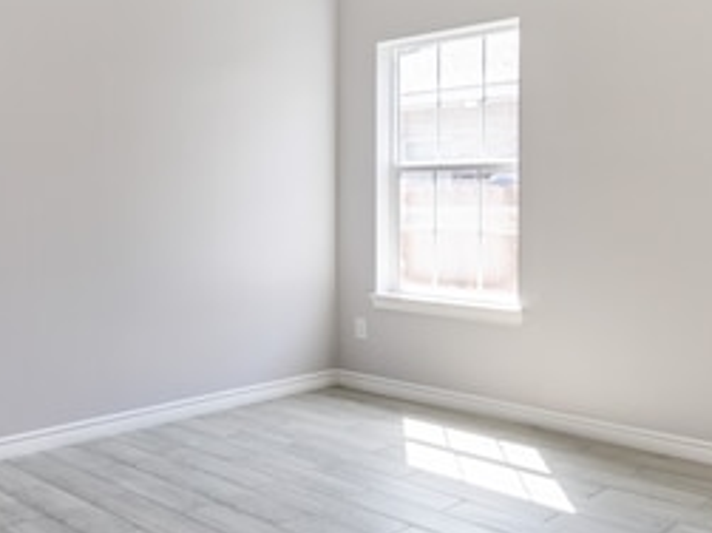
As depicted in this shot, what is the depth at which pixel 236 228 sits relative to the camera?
14.6 ft

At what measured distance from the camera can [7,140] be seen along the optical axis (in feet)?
10.8

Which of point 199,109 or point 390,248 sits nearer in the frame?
point 199,109

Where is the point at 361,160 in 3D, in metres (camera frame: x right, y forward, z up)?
(0.01, 4.97, 0.65)

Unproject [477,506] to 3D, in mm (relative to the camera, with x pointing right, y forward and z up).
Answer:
(415, 3261, -872)

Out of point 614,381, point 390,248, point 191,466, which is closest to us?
point 191,466

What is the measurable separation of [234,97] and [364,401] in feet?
6.04

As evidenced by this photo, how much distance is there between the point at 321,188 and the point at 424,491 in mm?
2162

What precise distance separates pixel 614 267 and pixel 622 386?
546 mm

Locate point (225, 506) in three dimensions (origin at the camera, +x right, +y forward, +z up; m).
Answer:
(-0.50, 3.09, -0.88)

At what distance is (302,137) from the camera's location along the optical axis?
483 cm

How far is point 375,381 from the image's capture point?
4975 millimetres

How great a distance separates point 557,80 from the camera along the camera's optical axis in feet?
13.7

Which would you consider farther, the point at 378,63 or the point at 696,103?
the point at 378,63

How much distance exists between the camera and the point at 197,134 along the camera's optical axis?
417 cm

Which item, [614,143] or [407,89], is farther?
[407,89]

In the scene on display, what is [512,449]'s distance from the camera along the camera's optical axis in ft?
13.0

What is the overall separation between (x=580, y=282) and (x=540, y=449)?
819 millimetres

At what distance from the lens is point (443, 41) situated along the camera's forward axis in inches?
183

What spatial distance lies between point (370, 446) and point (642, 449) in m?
1.21

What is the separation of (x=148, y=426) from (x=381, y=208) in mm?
1874

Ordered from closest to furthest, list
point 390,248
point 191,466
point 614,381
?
point 191,466
point 614,381
point 390,248

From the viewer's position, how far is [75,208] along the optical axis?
11.8 ft
